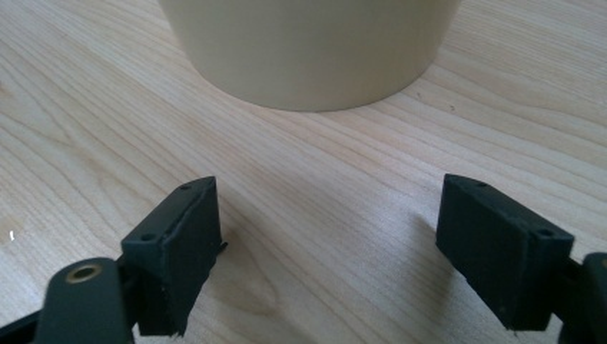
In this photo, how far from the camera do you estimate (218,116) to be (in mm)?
129

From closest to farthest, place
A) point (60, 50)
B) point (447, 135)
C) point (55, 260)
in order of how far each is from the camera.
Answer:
point (55, 260), point (447, 135), point (60, 50)

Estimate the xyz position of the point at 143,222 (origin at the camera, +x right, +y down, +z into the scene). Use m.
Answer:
(-0.033, 0.011, 0.064)

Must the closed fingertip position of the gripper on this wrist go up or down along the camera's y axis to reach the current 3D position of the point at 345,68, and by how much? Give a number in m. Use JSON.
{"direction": "up", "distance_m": 0.044}

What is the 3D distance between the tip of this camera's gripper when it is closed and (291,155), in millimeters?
20

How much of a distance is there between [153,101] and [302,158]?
71mm

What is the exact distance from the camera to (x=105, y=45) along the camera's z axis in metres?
0.152

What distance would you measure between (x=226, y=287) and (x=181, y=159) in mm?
52

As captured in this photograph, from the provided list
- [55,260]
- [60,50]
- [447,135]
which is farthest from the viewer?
[60,50]

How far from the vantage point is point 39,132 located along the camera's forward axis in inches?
4.95

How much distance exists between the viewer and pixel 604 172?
116mm

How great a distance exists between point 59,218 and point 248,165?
0.067 metres

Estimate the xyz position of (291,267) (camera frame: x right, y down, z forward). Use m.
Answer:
(-0.004, 0.030, 0.099)

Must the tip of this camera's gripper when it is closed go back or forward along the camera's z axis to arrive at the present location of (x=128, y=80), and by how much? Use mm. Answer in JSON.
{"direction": "forward", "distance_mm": 28}

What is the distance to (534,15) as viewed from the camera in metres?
0.163

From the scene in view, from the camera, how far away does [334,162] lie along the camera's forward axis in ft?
0.388

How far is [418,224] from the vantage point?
0.348 feet

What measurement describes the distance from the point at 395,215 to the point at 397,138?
33mm

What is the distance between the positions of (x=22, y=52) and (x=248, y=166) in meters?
0.132

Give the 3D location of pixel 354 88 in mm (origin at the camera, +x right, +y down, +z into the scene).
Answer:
(20, -33, 122)

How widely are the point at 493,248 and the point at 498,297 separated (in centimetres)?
1.0

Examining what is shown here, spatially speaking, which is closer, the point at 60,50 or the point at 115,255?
the point at 115,255

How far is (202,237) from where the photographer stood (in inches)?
2.99

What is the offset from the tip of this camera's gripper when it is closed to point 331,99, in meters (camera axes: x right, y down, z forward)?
(0.003, -0.035, 0.012)

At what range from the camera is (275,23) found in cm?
9.7

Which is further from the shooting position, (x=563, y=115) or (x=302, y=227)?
(x=563, y=115)

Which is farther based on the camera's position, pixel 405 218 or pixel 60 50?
pixel 60 50
